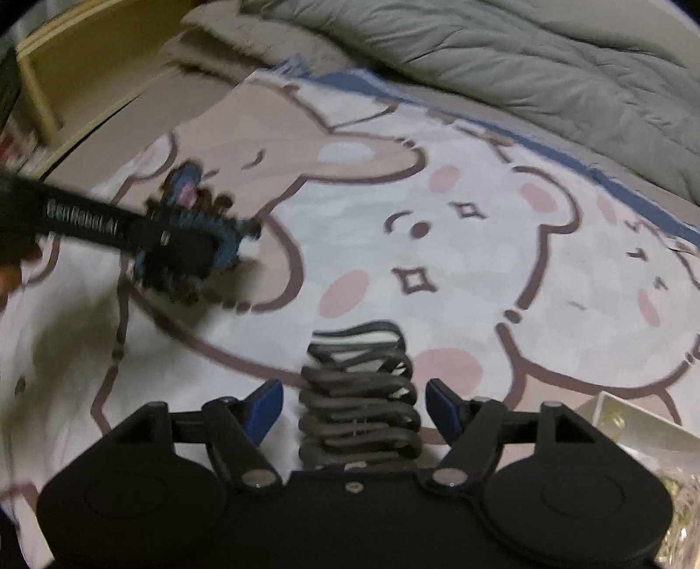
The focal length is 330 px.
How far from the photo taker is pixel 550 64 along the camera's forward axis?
1.270 ft

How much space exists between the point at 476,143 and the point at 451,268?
199 mm

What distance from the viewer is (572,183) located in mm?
313

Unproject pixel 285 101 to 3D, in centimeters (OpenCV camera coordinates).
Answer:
(-10.4, -29.3, 39.8)

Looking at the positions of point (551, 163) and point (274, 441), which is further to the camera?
point (551, 163)

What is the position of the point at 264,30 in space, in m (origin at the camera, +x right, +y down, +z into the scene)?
(-0.176, -0.520, 0.437)

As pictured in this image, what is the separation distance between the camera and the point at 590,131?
39.3 cm

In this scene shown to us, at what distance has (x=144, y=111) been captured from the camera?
1.571 ft

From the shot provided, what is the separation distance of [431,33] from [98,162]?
627 mm

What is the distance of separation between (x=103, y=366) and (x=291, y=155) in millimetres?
300

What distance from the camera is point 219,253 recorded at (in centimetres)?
18.4

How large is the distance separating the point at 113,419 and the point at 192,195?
0.584 ft

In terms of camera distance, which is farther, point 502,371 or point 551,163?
point 551,163

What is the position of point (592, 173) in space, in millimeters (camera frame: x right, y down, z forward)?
(335, -187, 346)

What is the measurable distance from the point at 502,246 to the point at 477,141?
0.166 m

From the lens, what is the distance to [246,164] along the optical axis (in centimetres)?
34.6

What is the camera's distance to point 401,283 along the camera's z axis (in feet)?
0.814

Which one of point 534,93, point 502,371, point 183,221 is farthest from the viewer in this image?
point 534,93

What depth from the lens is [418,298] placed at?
0.789 ft

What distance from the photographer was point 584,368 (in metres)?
0.206

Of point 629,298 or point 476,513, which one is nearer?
point 476,513

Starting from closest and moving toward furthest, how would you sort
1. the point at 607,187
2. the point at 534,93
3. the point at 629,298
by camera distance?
the point at 629,298, the point at 607,187, the point at 534,93

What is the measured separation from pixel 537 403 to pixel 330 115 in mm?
413
